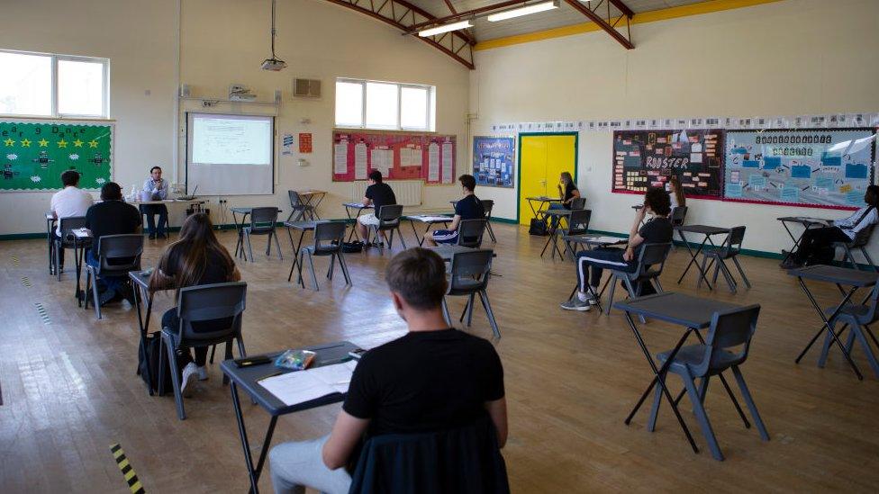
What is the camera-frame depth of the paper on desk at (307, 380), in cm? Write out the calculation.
Edge pixels: (259, 384), (357, 361)
Actual span across the view ≈ 34.3 cm
Span in the image = √((357 − 259)² + (384 − 361)²) = 101 px
Focal length ≈ 710 px
Depth = focal length × actual span / span in the image = 710 × 34.3 / 101 = 241.1 cm
